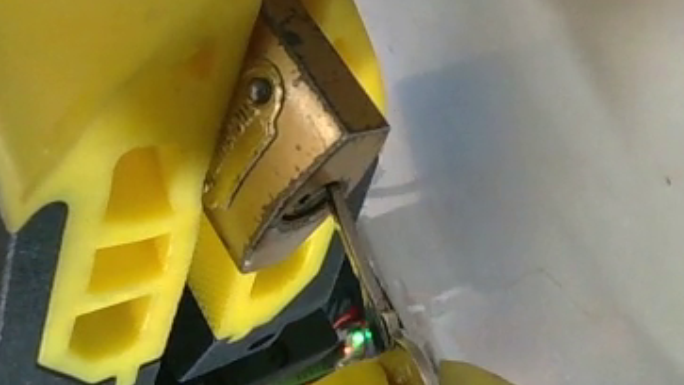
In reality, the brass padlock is 1.9 cm wide.
